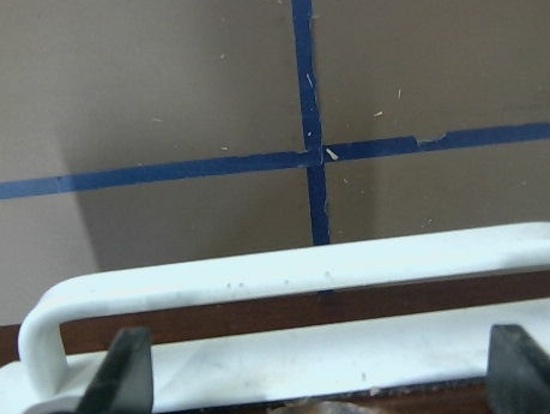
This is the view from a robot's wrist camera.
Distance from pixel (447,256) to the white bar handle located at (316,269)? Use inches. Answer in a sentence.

The vector from the white bar handle located at (316,269) to pixel (447,256) has a length of 1.5 in.

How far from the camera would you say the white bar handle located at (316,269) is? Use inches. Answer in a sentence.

Seen from the camera, the white bar handle located at (316,269) lies at a depth of 6.4 in.

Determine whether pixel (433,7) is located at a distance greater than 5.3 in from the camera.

yes

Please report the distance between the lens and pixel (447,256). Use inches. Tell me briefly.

The range from the camera to pixel (447,256) is 6.4 in.

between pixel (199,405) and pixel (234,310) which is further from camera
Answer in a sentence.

Of pixel (199,405) and pixel (234,310), the one sitting further away is pixel (234,310).

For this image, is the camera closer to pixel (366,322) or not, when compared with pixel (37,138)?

yes

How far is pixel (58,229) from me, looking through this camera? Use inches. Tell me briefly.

The depth of pixel (58,229) is 12.6 in.

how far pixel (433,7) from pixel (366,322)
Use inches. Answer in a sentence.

The real-world distance between pixel (433,7) and pixel (366,322) is approximately 6.5 in.

